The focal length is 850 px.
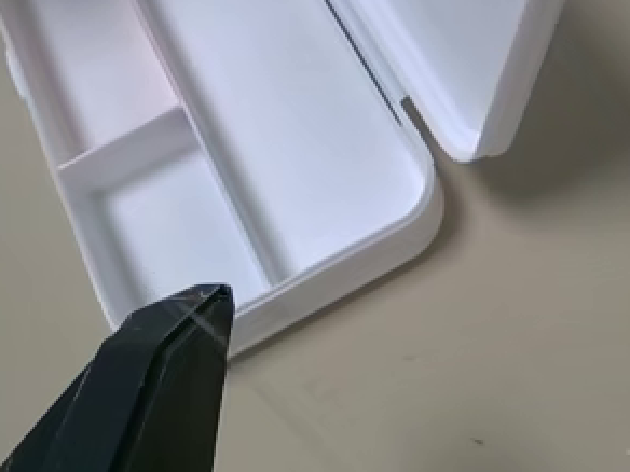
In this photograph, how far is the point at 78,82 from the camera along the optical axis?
0.256m

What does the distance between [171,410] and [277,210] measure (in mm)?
124

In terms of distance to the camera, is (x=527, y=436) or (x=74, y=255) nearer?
(x=527, y=436)

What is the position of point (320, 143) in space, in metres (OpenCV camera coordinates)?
(0.002, -0.024, 0.223)

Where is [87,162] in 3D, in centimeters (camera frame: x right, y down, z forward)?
(-6.0, -1.9, 23.6)

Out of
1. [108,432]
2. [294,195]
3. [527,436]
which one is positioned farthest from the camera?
[294,195]

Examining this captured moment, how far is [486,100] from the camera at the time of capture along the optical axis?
6.48 inches

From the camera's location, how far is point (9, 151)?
254 mm

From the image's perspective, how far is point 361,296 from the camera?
205 mm

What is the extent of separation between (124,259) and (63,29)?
8.4 centimetres

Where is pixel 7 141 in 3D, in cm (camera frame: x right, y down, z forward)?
(-8.8, -2.7, 25.6)

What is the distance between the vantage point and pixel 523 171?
209 mm

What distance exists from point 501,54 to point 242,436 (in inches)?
4.10

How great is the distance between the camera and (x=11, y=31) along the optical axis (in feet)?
0.875

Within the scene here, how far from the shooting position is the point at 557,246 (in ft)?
0.646

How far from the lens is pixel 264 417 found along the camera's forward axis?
0.653 feet

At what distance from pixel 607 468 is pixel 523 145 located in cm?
8.3

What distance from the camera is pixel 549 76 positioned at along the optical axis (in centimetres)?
21.9

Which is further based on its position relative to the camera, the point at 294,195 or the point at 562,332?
the point at 294,195

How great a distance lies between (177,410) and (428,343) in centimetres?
10.4

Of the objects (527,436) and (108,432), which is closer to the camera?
(108,432)

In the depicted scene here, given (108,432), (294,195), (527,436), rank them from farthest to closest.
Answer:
(294,195)
(527,436)
(108,432)
